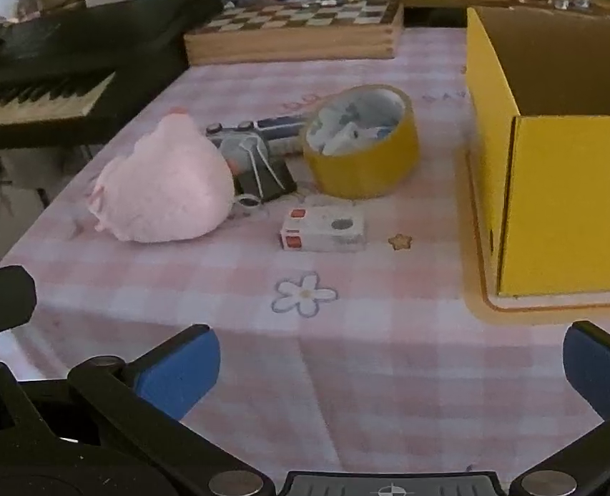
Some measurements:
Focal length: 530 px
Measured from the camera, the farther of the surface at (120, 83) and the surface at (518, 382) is the surface at (120, 83).
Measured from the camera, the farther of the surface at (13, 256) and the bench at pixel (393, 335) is the surface at (13, 256).
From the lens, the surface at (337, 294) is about 0.320 m away.
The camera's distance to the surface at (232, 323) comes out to 0.313 m.
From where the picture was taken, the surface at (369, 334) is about 0.293 m away.
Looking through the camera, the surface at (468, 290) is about 0.306 m away.
